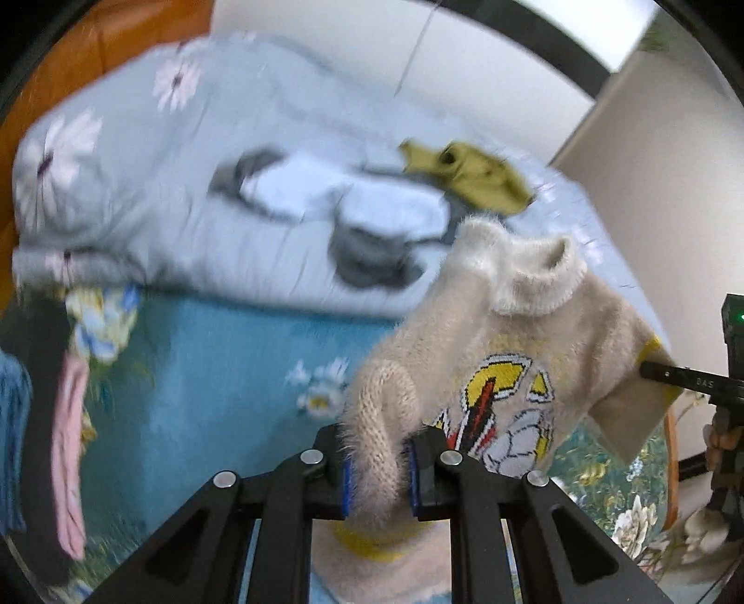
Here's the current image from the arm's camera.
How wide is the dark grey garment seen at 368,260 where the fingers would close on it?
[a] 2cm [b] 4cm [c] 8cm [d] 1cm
[c]
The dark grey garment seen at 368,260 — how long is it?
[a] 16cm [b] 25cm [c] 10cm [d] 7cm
[a]
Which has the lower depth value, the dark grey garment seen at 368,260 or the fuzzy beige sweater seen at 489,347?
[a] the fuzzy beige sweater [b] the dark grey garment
[a]
